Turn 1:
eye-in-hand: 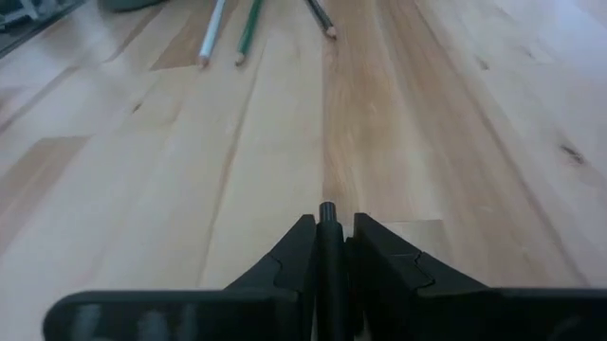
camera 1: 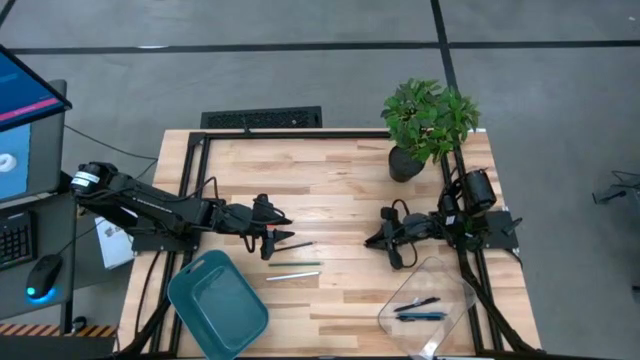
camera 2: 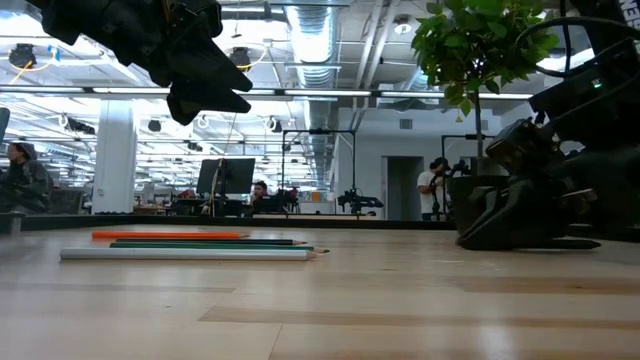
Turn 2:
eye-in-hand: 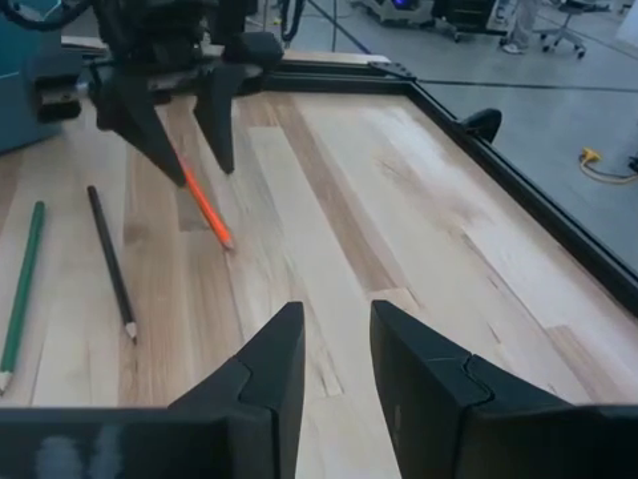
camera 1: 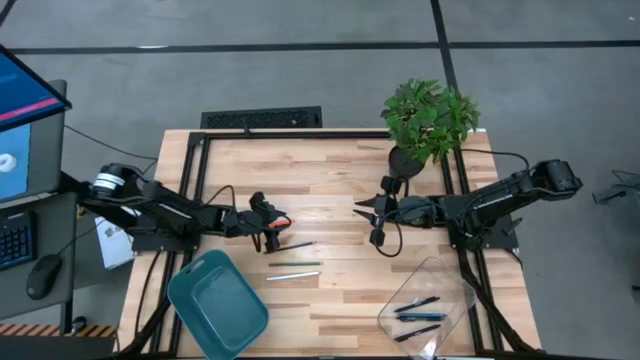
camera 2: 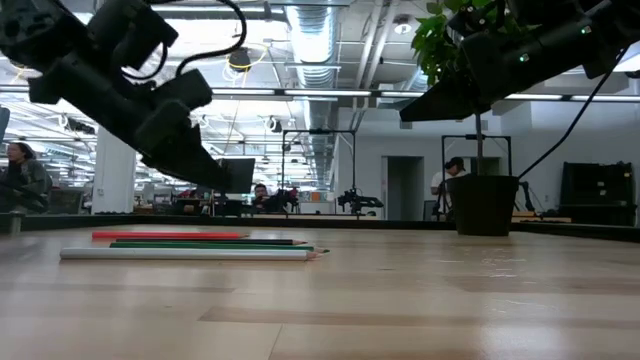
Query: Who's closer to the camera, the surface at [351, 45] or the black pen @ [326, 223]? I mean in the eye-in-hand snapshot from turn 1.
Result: black pen @ [326, 223]
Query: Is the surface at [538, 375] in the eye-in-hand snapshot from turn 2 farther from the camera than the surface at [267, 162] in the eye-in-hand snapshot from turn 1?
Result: Yep.
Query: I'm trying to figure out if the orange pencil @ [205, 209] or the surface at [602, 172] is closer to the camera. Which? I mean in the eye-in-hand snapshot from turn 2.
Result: orange pencil @ [205, 209]
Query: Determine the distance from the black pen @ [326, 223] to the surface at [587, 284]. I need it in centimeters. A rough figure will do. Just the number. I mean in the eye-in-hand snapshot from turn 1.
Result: 8
